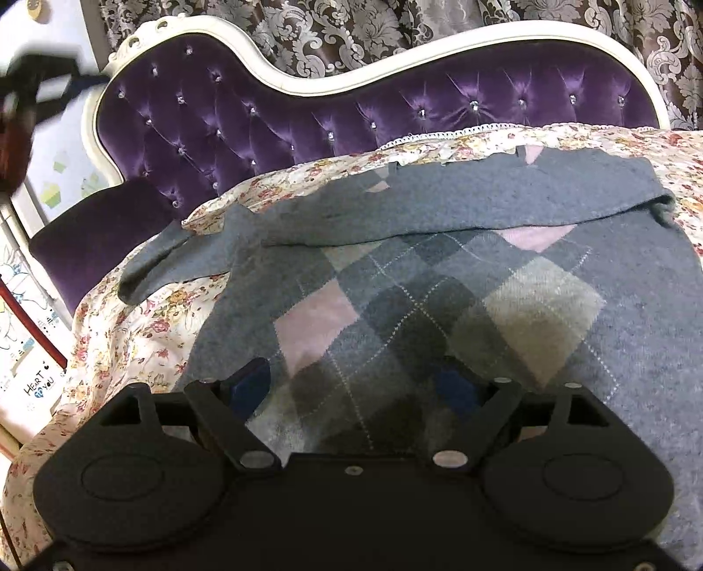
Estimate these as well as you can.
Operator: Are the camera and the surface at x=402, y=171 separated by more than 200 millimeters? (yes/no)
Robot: Yes.
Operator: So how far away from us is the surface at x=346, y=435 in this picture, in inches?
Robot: 5.2 inches.
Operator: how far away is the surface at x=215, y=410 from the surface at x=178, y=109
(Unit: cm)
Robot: 74.7 centimeters.
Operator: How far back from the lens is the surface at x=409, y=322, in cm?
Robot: 17.2 centimeters.
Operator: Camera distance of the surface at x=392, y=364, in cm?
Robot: 15.4 centimeters.
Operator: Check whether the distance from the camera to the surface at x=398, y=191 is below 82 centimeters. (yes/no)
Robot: Yes.
